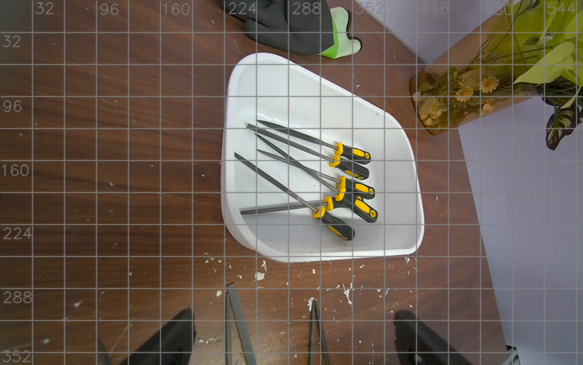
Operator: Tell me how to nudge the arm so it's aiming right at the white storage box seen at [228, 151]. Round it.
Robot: 4 centimeters left; 5 centimeters up
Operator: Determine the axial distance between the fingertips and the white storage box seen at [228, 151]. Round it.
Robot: 7 centimeters
